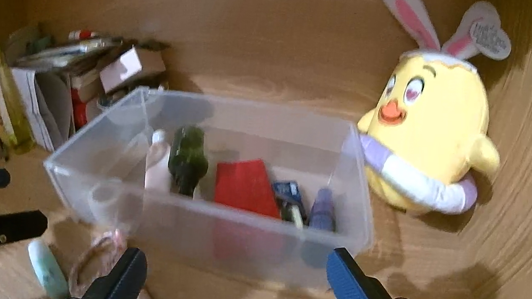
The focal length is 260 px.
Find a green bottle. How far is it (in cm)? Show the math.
Pixel: (187, 164)
Opposite edges: (169, 156), (208, 164)
Apparent size = √((208 − 169)² + (164 − 156)²) = 40 px
True size ≈ 4.1 cm
Distance = focal length × true size / apparent size = 260 × 4.1 / 40 = 26.6 cm
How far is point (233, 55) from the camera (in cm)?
32.9
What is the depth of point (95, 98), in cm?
33.3
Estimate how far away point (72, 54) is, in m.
0.26
